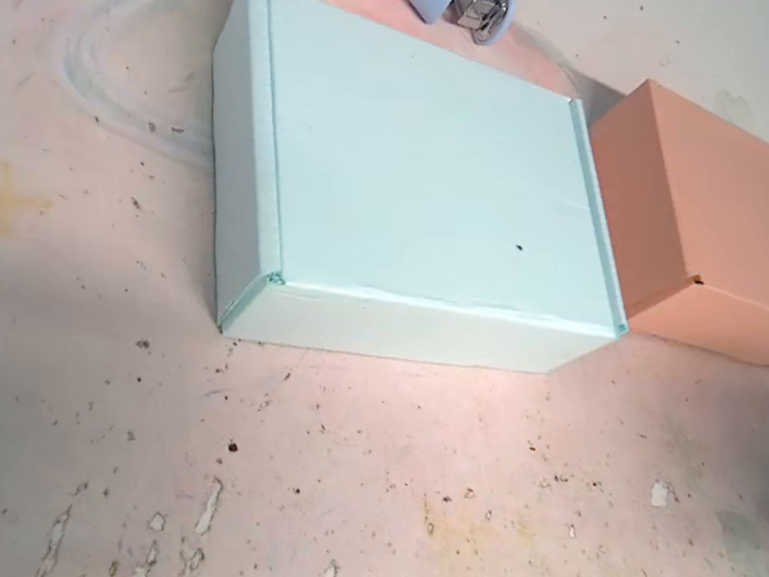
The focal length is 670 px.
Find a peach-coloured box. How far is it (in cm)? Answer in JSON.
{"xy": [731, 260], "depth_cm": 31.6}
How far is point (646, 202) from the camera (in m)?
0.32
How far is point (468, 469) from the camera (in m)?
0.26
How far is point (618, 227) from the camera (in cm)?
33.3
